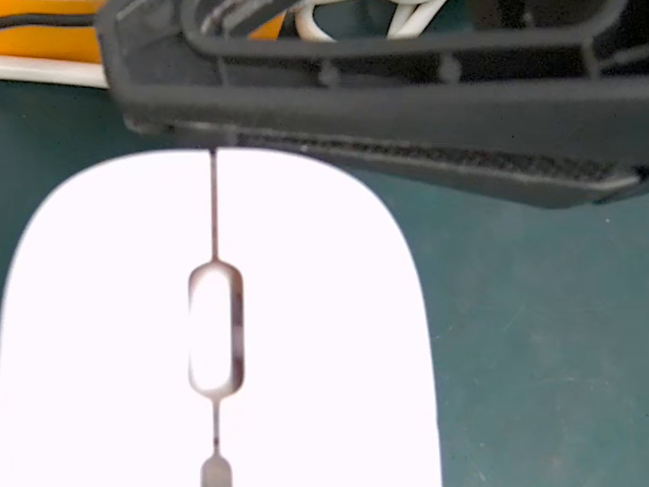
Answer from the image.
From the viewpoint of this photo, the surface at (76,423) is seventy-one millimetres away.
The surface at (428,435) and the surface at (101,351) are forty-two millimetres apart.
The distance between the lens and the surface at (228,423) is seventy-five millimetres.
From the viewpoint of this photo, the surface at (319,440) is seventy-seven millimetres away.
